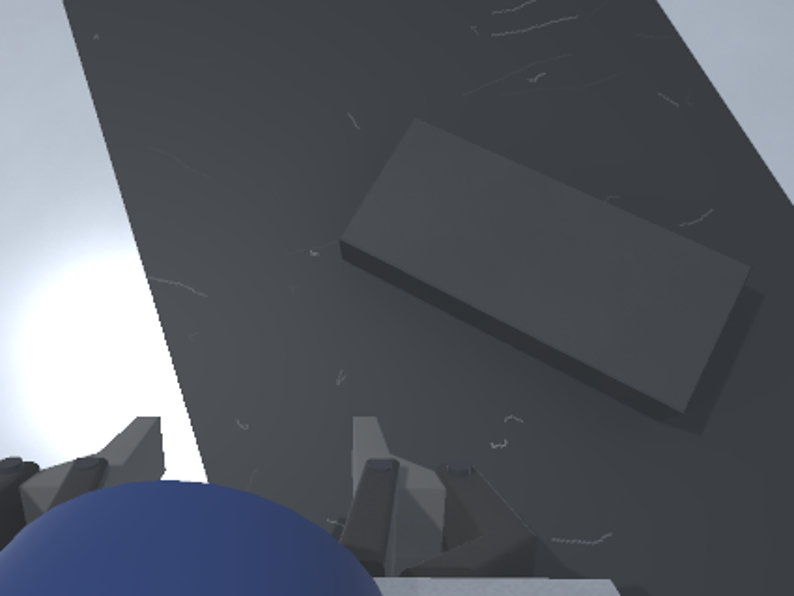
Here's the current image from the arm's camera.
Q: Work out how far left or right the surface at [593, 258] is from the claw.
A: Close to 11.0 cm right.
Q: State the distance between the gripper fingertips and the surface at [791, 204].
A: 22.9 cm, roughly.
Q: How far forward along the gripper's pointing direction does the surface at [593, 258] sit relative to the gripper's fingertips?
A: 7.9 cm more.
